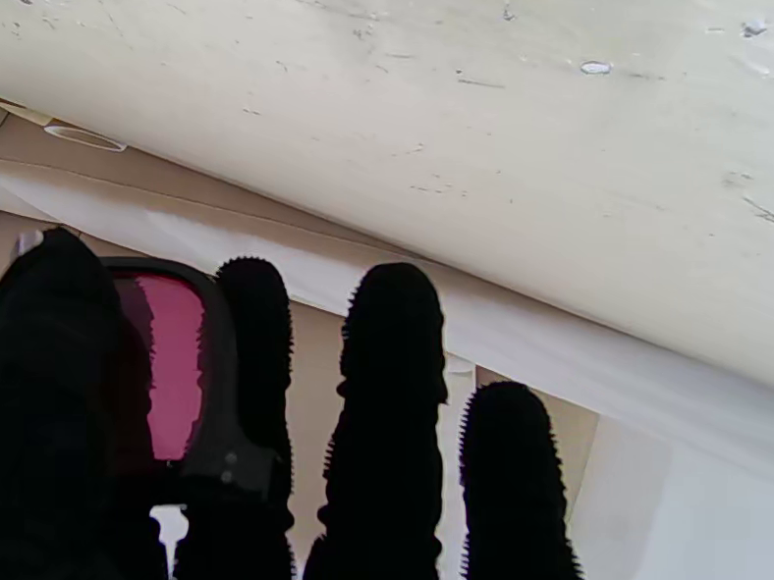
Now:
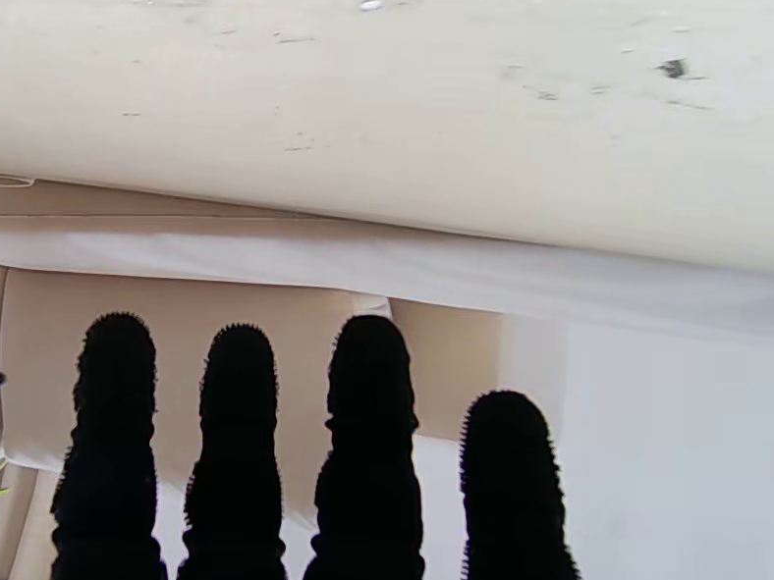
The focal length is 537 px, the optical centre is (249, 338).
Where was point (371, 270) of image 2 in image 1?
[464, 328]
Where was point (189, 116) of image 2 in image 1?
[315, 128]
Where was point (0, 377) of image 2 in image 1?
hidden
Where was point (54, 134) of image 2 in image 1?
[162, 111]
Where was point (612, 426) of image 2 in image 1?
[697, 570]
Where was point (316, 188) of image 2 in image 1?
[428, 230]
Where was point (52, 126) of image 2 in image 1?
[162, 102]
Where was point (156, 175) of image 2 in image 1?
[256, 174]
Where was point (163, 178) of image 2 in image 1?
[263, 178]
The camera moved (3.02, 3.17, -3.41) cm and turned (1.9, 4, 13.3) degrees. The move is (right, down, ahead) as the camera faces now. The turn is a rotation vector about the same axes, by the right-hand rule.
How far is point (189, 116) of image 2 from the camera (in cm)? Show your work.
Same point in image 1: (315, 128)
Lens distortion: small
With the camera's turn undone = (315, 128) rotated by (-1.9, -4, -13.3) degrees = (230, 144)
Parallax in x = 230 − 189 = 41 px
Pixels from centre = 230 − 249 = -19 px
Depth = (focal length × move right − pixels from centre × move ahead) / parallax = (537 × 3.02 − (-19) × (-3.41)) / 41 = (1621.74 − 64.79) / 41 = 1556.95 / 41 = 38.0 cm
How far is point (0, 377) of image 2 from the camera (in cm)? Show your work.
Same point in image 1: hidden, so can't triangulate
Depth by eye ≈ 55.2 cm
